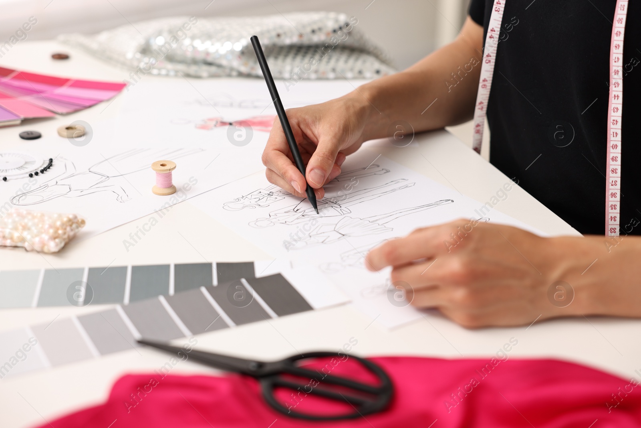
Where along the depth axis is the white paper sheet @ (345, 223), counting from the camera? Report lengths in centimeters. 66.8cm.
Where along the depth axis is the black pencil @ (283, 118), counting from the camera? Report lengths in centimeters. 73.0cm.
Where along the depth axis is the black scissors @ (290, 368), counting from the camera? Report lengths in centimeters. 51.1cm.
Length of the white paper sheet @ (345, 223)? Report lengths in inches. 11.2in.
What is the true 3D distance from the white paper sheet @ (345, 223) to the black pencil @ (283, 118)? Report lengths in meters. 0.123m.
